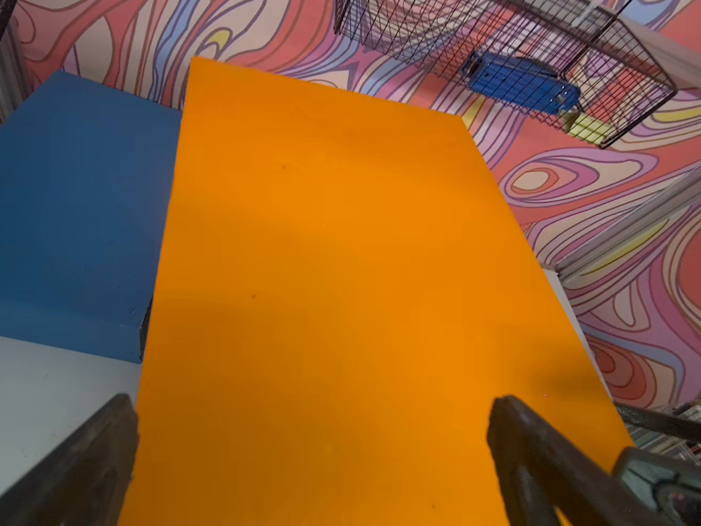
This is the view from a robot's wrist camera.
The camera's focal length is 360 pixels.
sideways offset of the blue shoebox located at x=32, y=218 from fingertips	Left: 30.7 cm
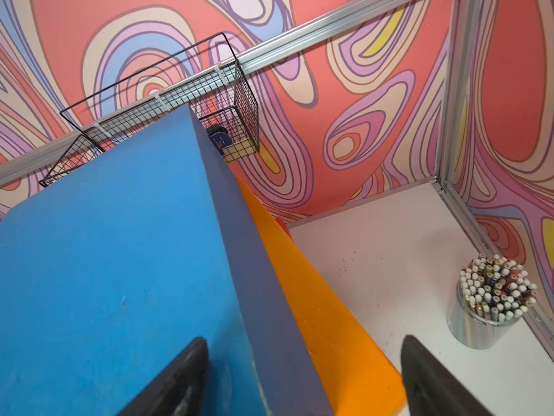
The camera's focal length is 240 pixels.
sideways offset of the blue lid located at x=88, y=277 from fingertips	Left: 14.7 cm
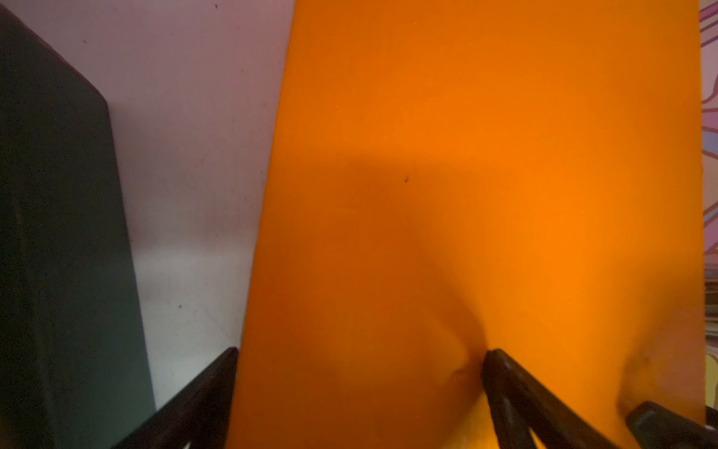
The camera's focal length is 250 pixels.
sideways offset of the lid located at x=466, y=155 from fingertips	Right: 3.8 cm
